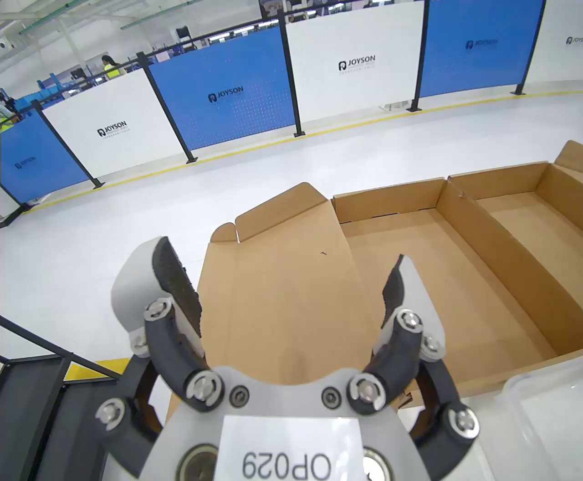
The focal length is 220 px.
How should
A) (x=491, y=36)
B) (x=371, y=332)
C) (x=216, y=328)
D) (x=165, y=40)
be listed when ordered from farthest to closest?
(x=165, y=40) > (x=491, y=36) > (x=216, y=328) > (x=371, y=332)

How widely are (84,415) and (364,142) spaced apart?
270.2 centimetres

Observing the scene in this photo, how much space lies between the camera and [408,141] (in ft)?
6.831

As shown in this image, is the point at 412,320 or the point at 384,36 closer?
the point at 412,320

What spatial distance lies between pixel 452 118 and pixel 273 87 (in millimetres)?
1993

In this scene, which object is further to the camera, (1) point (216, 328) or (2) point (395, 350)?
(1) point (216, 328)

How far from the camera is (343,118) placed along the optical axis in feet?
9.106

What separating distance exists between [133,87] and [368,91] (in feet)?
8.511

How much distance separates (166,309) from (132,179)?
3.219 m

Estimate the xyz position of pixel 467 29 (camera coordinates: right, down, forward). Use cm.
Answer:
(190.2, -221.3, 196.6)

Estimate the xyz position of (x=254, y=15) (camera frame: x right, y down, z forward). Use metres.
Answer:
(-0.407, -3.297, 2.942)

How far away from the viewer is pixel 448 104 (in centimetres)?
252.9

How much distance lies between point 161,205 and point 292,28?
2.160m

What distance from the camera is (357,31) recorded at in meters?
2.032

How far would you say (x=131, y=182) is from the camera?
257.0 centimetres

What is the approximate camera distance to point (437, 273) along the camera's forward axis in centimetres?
33.1

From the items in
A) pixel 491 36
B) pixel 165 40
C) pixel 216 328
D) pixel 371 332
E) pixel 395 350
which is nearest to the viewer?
pixel 395 350

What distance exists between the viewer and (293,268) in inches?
13.37

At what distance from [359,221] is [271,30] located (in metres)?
2.640

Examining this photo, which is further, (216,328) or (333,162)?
(333,162)

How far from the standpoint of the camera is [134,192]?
2.356m

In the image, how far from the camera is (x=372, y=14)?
192.2cm

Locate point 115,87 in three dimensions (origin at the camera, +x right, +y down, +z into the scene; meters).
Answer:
(-1.757, -1.639, 2.138)
